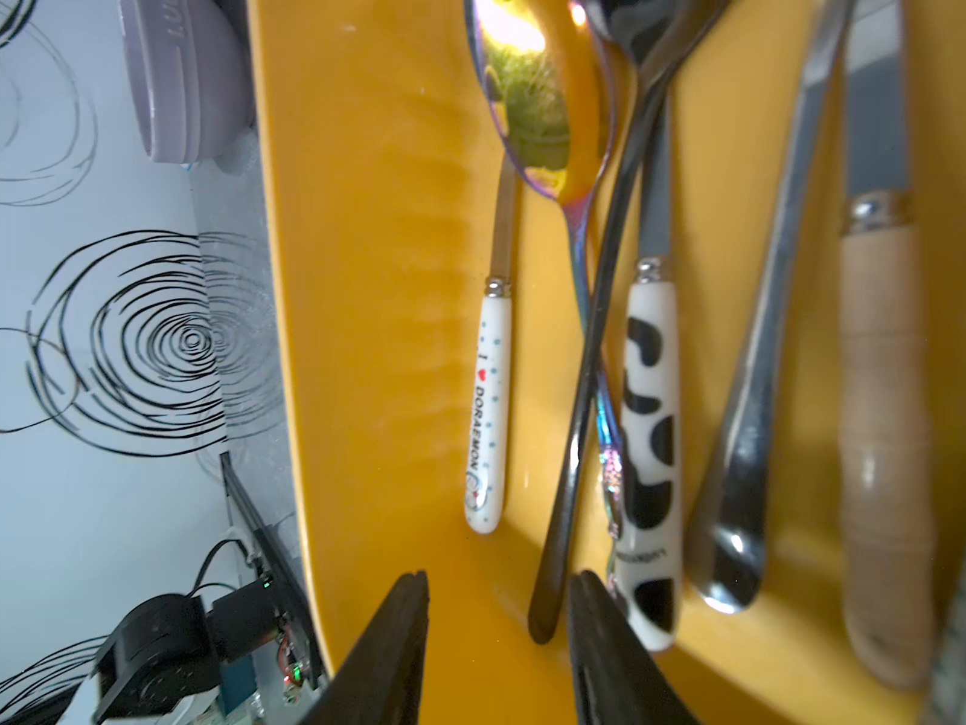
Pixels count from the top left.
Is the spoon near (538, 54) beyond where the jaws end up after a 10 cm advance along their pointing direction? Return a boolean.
False
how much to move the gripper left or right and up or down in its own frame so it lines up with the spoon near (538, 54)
0.8 cm right / 10.4 cm up
